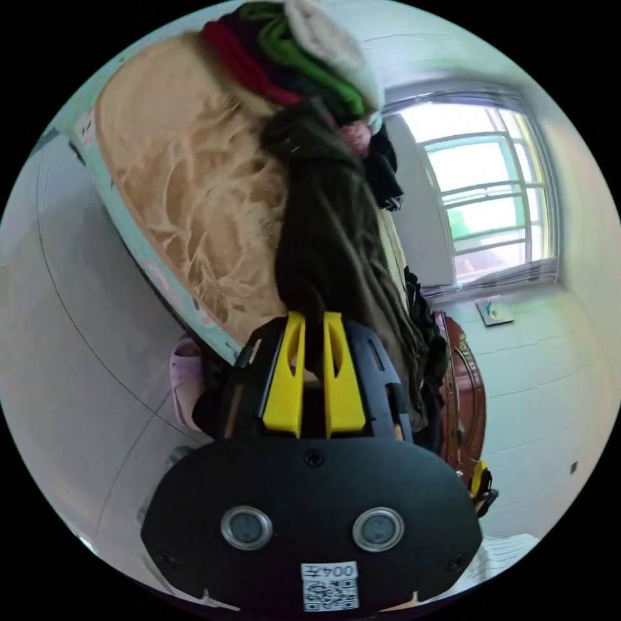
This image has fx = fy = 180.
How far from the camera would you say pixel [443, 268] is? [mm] 2395 millimetres.
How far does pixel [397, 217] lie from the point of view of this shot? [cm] Roughly 218.7 centimetres from the viewpoint.
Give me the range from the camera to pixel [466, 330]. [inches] About 83.5 inches from the camera.
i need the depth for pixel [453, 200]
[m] 1.794 metres or so.
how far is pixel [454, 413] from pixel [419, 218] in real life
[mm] About 2449 millimetres apart.
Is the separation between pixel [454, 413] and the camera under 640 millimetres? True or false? false
